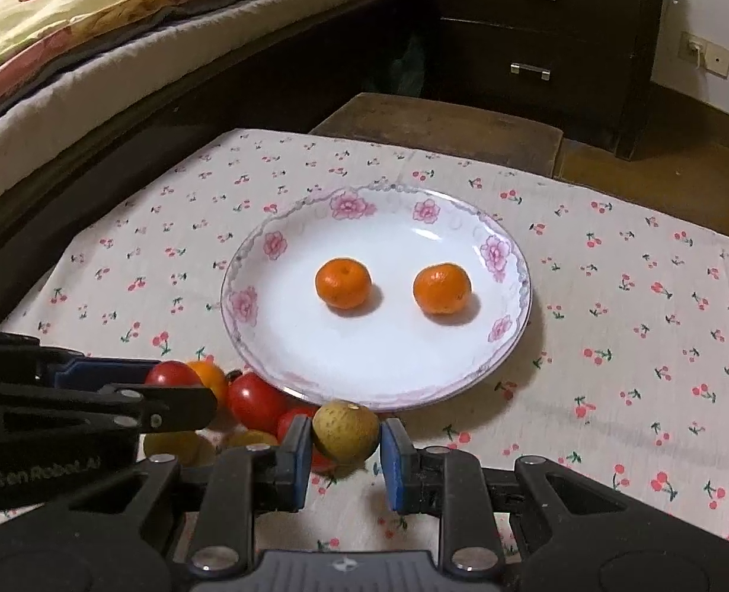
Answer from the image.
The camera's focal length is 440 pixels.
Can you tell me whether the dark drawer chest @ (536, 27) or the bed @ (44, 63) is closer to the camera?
That would be the bed.
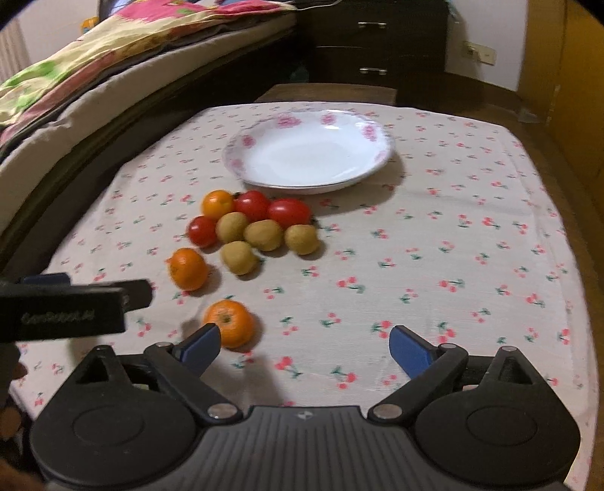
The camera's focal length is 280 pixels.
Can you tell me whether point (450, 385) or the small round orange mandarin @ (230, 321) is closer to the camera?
That would be point (450, 385).
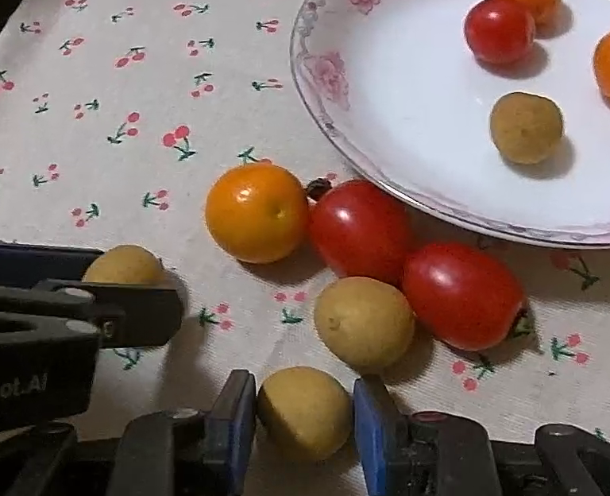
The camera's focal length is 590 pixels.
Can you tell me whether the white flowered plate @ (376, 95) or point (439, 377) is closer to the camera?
That would be point (439, 377).
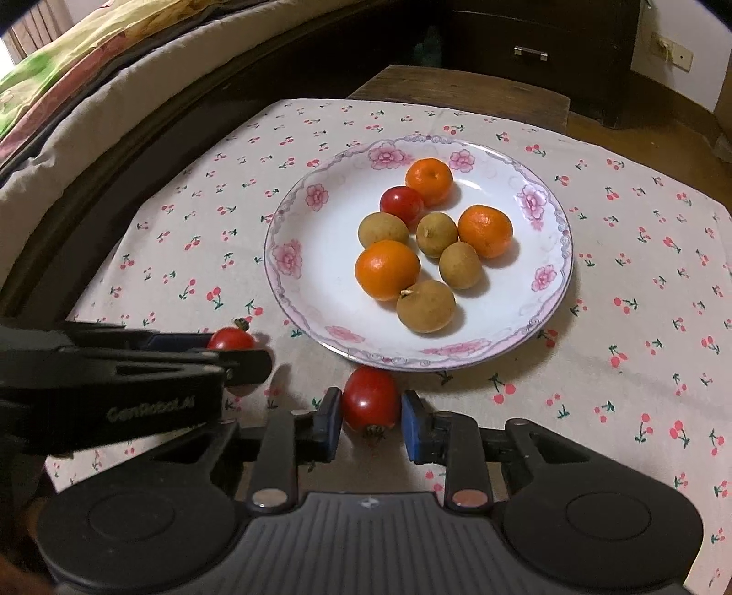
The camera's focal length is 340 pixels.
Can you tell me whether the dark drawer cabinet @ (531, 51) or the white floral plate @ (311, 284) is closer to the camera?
That would be the white floral plate.
